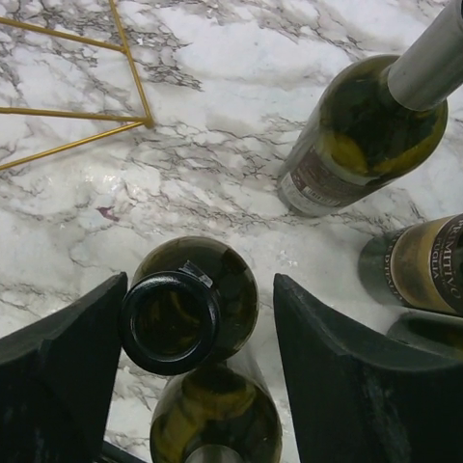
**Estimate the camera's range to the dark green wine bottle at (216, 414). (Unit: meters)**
0.189 metres

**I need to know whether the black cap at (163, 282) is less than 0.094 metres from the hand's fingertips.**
yes

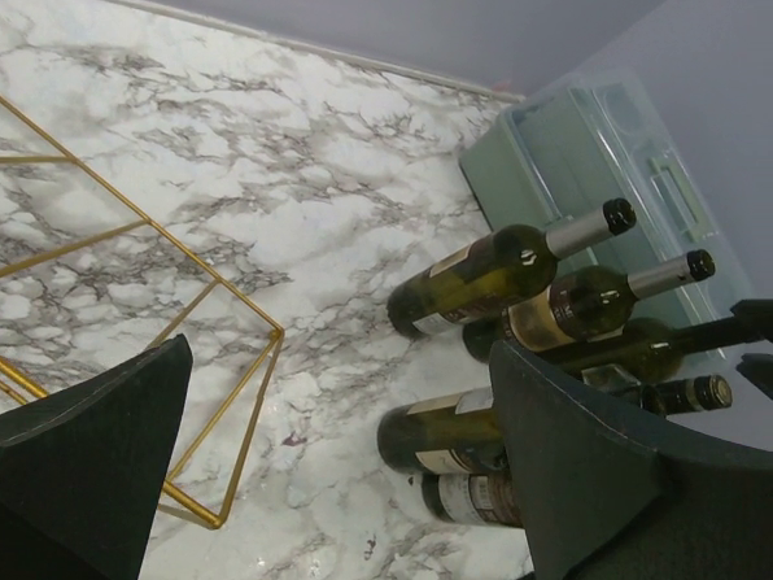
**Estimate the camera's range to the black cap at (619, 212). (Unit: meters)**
0.399 metres

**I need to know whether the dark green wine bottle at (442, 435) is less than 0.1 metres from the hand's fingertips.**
no

